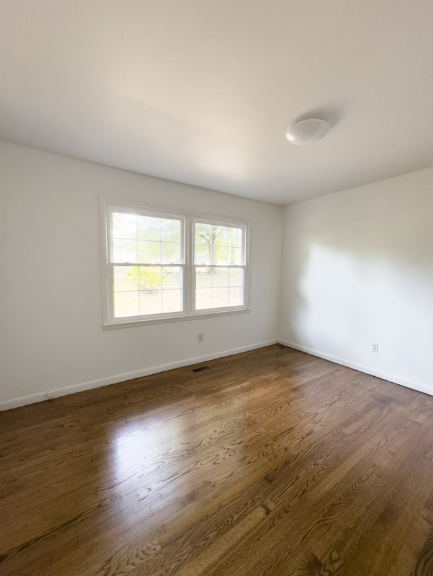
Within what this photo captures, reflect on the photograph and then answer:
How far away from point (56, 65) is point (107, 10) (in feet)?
1.68

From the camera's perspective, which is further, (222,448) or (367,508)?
(222,448)

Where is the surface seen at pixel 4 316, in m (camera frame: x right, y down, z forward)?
(-2.00, 0.27, 2.22)

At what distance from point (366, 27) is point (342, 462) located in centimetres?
255

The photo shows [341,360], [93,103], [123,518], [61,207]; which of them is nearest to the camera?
[123,518]

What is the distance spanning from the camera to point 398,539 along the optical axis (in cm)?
120

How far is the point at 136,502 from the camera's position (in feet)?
4.49

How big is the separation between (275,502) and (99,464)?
119cm

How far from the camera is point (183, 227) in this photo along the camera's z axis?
3201 mm

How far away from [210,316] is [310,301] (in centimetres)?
169

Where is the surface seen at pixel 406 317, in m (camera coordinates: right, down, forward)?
(2.26, 0.35, 2.80)

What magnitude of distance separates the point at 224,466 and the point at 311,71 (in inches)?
100

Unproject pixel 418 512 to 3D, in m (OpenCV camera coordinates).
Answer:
(1.15, 1.28, 1.34)

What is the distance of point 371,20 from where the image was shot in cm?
107

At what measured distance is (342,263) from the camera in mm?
3404

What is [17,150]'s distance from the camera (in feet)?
7.20

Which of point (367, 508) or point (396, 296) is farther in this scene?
point (396, 296)

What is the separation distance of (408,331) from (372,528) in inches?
88.1

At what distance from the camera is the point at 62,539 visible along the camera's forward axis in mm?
1179

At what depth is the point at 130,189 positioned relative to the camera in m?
2.79

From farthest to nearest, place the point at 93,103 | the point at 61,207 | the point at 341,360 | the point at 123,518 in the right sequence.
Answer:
the point at 341,360, the point at 61,207, the point at 93,103, the point at 123,518

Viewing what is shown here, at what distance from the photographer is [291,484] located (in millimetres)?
1502
